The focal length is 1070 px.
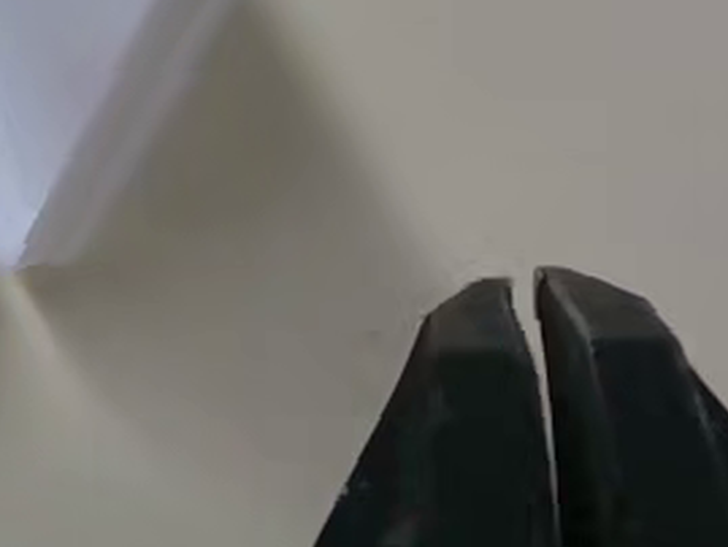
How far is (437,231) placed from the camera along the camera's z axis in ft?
0.581

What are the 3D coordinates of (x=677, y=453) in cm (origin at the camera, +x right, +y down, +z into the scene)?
(2.0, 1.2, 6.9)

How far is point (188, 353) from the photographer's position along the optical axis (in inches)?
6.21

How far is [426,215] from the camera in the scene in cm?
17.7

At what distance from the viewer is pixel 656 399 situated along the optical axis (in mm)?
73

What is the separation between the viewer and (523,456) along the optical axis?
0.071m

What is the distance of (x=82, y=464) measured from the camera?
0.150 m

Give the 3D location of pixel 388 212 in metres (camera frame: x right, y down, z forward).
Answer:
(0.004, -0.010, 0.175)

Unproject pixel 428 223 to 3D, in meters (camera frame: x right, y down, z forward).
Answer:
(0.011, -0.008, 0.177)

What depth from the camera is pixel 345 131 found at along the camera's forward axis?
0.586 feet

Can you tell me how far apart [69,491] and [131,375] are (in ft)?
0.058

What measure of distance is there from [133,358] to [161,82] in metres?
0.065

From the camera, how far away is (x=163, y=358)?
157mm

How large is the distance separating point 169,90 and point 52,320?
0.211 ft

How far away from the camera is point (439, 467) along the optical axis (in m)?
0.070

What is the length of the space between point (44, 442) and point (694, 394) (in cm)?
10.2
